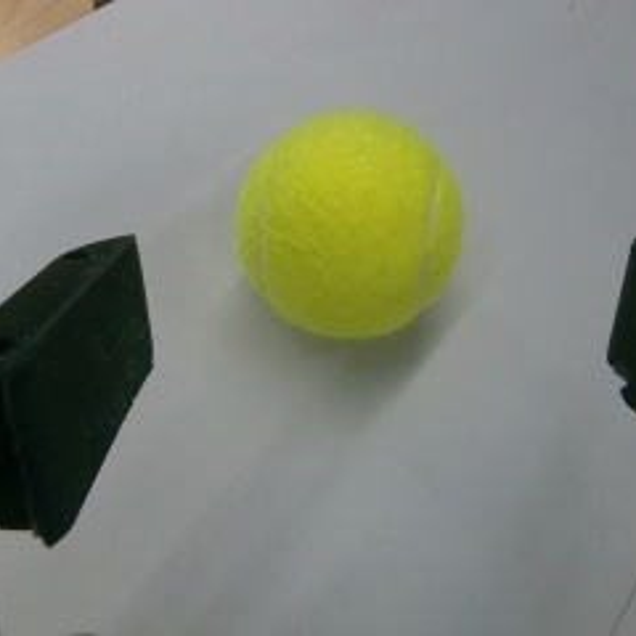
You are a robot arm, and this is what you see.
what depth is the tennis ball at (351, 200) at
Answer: 0.143 m.
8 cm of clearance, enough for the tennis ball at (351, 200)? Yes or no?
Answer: Yes.
